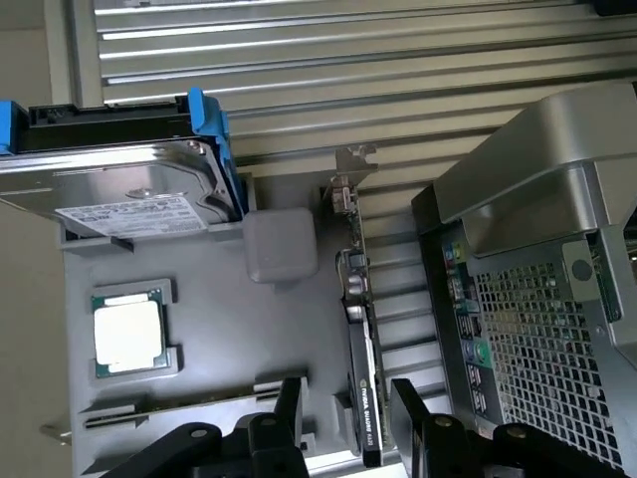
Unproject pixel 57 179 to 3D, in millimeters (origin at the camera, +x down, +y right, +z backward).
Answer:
(-26, -105, -156)

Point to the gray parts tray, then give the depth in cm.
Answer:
(215, 350), 27.7 cm

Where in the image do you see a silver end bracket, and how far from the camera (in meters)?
(351, 171), 0.175 meters

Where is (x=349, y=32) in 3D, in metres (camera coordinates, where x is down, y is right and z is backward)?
(-0.184, 0.028, -0.339)

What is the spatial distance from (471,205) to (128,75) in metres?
0.28

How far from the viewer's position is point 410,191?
31.9 centimetres

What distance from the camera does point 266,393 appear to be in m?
0.26

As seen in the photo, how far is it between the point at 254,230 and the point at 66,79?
0.26 m

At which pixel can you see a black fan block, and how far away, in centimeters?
(366, 398), 21.1 centimeters

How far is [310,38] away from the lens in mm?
333

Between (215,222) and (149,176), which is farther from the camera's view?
(215,222)

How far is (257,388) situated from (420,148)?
0.23 metres

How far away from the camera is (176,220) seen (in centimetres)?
23.5

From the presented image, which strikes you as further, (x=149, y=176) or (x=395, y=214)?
(x=395, y=214)

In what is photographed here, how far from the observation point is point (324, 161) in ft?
1.04

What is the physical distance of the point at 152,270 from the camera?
0.28 metres

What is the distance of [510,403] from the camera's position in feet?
0.76

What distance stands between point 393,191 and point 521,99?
0.15 metres

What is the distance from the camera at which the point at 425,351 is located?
0.30m

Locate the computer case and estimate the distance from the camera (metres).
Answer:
[537,329], 0.198 metres
